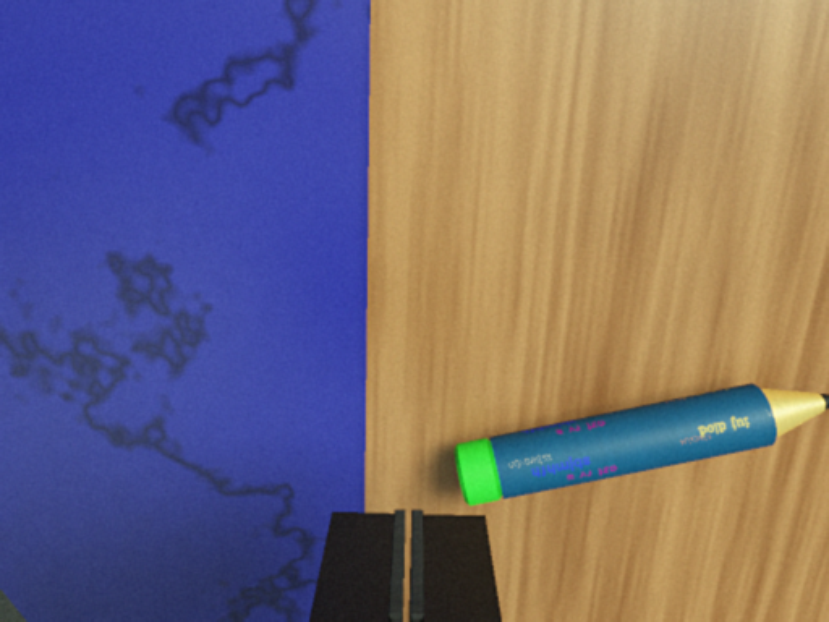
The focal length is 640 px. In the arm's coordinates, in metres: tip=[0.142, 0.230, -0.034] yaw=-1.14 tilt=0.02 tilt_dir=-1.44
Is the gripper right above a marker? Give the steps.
Marker: pixel (630, 441)
Spot straight below the gripper: (406, 419)
Gap right in the picture ≈ 0.050 m
Gap up in the picture ≈ 0.002 m
Picture right, in the arm's axes = (cos(yaw), sin(yaw)) = (cos(-1.14), sin(-1.14)) = (0.418, -0.909)
Picture up, in the arm's axes = (-sin(yaw), cos(yaw)) = (0.909, 0.418)
Move = gap right * picture right + gap up * picture up = 0.050 * (0.418, -0.909) + 0.002 * (0.909, 0.418) = (0.023, -0.045) m
Target = tip + move = (0.142, 0.230) + (0.023, -0.045) = (0.165, 0.185) m
Length of the move = sqrt(0.023^2 + (-0.045)^2) = 0.051 m
Lined up (within 0.02 m)? 0.051 >= 0.02, so no
